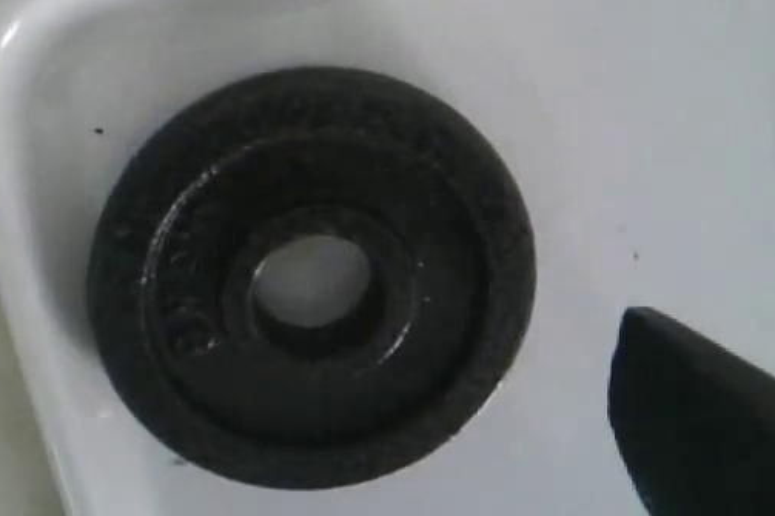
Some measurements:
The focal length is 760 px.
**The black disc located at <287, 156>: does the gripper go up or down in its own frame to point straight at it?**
Up.

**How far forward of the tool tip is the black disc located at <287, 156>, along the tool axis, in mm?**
36 millimeters.

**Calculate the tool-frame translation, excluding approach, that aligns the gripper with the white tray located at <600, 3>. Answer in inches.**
Right 2.5 inches, up 1.9 inches.

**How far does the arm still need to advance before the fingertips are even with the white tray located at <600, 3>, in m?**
0.061 meters.

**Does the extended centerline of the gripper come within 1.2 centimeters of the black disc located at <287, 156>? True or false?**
False.

